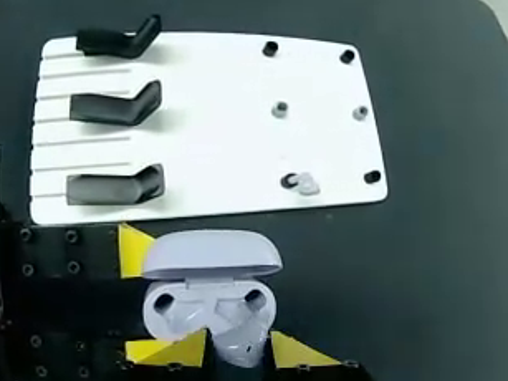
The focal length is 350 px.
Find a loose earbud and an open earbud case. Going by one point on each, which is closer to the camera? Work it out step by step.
Loose earbud: at (303, 184), depth ≈ 24.5 cm
Open earbud case: at (207, 312), depth ≈ 11.2 cm
Compare the depths: 11.2 < 24.5
Closer to the camera: open earbud case
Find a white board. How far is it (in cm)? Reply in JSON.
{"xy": [217, 126], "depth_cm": 27.1}
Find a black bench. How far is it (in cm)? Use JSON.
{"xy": [432, 81], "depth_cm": 35.3}
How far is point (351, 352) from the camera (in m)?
0.277
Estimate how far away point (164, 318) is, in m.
0.117
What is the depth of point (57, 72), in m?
0.245
